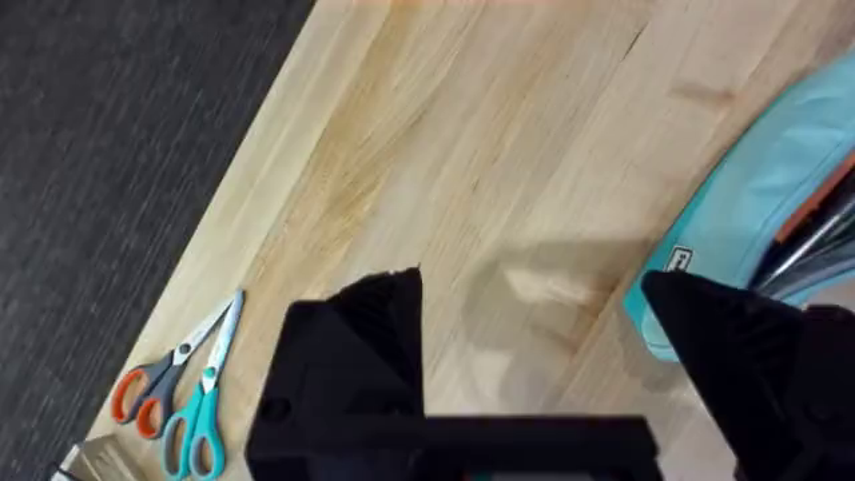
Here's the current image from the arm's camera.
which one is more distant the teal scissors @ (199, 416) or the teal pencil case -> Given the teal scissors @ (199, 416) and the teal pencil case, the farther one from the lens is the teal scissors.
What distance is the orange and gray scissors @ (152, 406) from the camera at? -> The orange and gray scissors @ (152, 406) has a depth from the camera of 53.0 cm.
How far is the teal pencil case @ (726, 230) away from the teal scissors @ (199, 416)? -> Measured point to point, the teal pencil case @ (726, 230) and the teal scissors @ (199, 416) are 50.5 cm apart.
